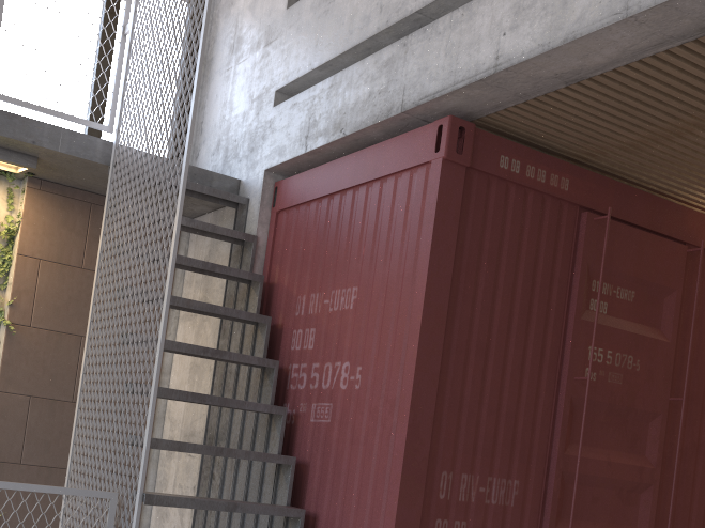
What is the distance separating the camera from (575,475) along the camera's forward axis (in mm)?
5361

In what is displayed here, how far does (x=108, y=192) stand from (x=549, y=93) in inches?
115

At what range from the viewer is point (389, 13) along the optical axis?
5.64 metres

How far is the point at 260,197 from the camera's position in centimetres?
660

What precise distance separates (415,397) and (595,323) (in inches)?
47.7

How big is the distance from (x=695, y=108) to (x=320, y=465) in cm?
273

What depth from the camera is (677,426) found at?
5925 millimetres

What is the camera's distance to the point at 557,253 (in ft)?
18.0

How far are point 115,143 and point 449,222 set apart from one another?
2.47 metres

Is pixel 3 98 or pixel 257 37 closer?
pixel 3 98

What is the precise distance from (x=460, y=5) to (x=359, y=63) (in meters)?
0.76

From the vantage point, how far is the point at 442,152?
16.6 ft

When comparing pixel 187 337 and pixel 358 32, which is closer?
pixel 358 32

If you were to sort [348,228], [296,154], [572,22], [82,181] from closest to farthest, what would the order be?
[572,22] → [348,228] → [296,154] → [82,181]

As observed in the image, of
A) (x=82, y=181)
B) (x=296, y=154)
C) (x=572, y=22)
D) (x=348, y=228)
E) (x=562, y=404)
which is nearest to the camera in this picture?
(x=572, y=22)

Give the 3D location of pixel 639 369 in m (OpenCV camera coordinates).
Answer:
(1.73, 0.64, 5.72)

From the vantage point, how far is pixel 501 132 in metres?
5.41

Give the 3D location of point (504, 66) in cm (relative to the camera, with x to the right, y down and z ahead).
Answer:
(70, -90, 463)

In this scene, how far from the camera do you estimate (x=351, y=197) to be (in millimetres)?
5792

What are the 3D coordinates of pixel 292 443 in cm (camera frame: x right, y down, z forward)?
(-37, 111, 574)

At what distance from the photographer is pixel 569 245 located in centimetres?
554

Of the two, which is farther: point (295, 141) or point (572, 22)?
point (295, 141)

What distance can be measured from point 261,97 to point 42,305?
7.17 ft
